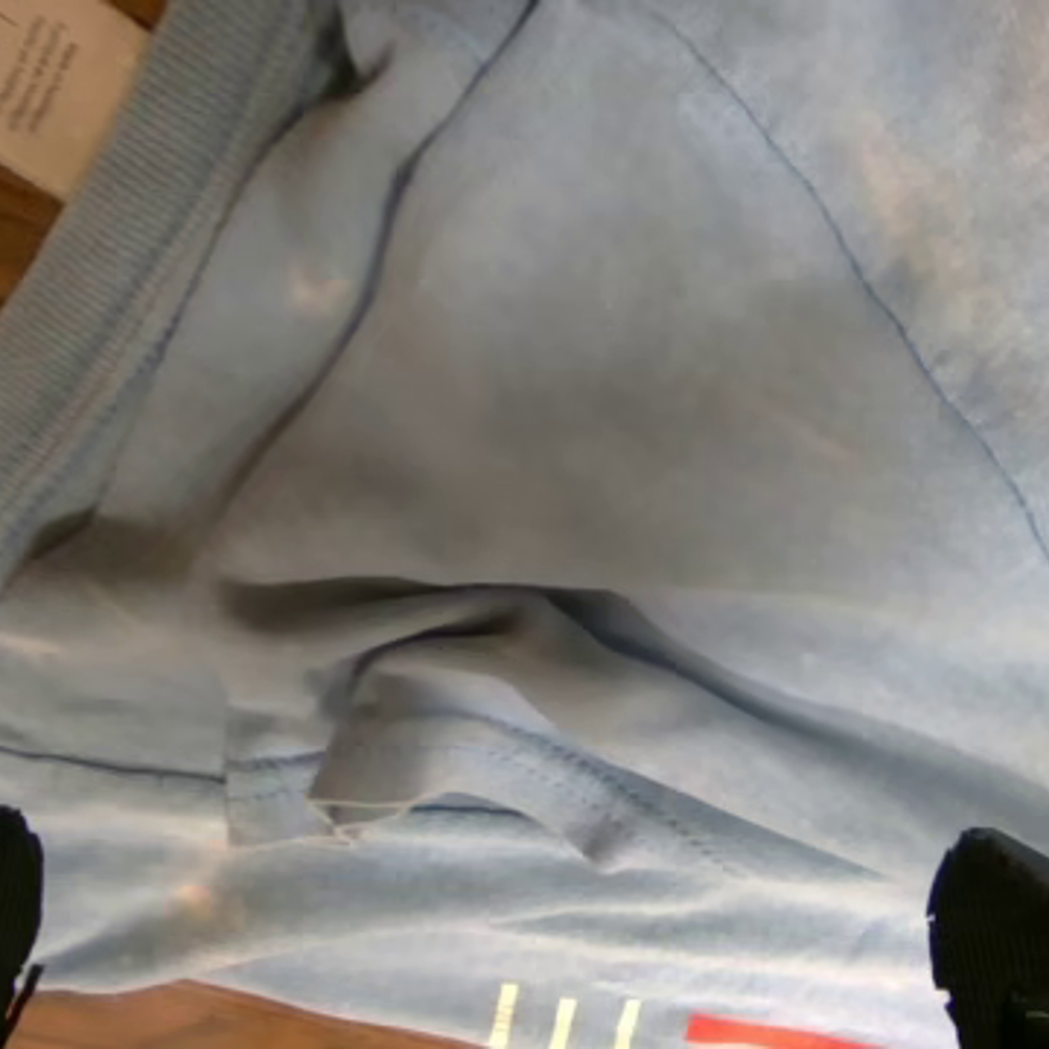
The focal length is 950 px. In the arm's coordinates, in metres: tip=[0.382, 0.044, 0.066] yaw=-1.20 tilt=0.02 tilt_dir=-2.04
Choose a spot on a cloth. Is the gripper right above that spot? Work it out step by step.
Cloth: pixel (654, 470)
Spot straight below the gripper: (482, 536)
Offset right in the picture ≈ 0.026 m
Offset up in the picture ≈ 0.015 m
Picture right, in the arm's axes = (cos(yaw), sin(yaw)) = (cos(-1.20), sin(-1.20)) = (0.362, -0.932)
Picture up, in the arm's axes = (-sin(yaw), cos(yaw)) = (0.932, 0.362)
Move = offset right × picture right + offset up × picture up = 0.026 × (0.362, -0.932) + 0.015 × (0.932, 0.362) = (0.023, -0.019) m
Goal = tip + move = (0.382, 0.044) + (0.023, -0.019) = (0.405, 0.025) m
Distance to move = √(0.023² + (-0.019)²) = 0.030 m
Lined up (within 0.02 m)? 0.030 ≥ 0.02, so no
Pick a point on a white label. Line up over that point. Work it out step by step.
White label: pixel (18, 88)
Spot straight below the gripper: (482, 536)
Offset right in the picture ≈ -0.064 m
Offset up in the picture ≈ 0.068 m
Picture right, in the arm's axes = (cos(yaw), sin(yaw)) = (cos(-1.20), sin(-1.20)) = (0.362, -0.932)
Picture up, in the arm's axes = (-sin(yaw), cos(yaw)) = (0.932, 0.362)
Move = offset right × picture right + offset up × picture up = -0.064 × (0.362, -0.932) + 0.068 × (0.932, 0.362) = (0.040, 0.084) m
Goal = tip + move = (0.382, 0.044) + (0.040, 0.084) = (0.422, 0.128) m
Distance to move = √(0.040² + 0.084²) = 0.093 m
Lined up before moving (within 0.02 m)? 0.093 ≥ 0.02, so no
